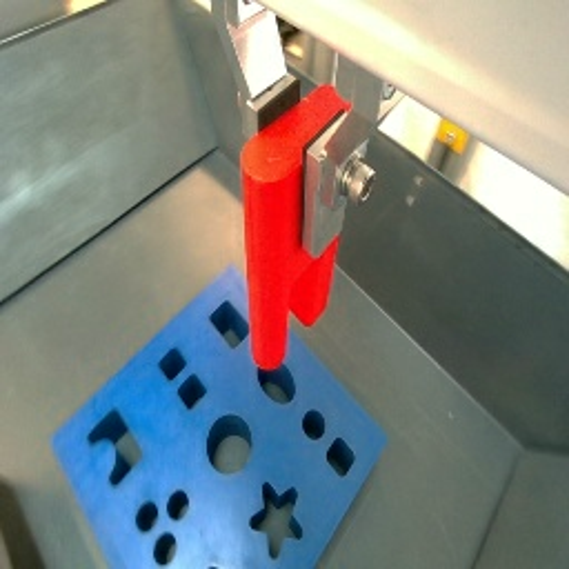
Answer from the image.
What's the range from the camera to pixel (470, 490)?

14.3 inches

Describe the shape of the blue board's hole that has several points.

a five-pointed star

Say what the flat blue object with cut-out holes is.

a shape-sorting board

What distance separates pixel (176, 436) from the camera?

12.8 inches

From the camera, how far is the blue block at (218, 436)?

14.1 inches

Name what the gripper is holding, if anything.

a red two-pronged block

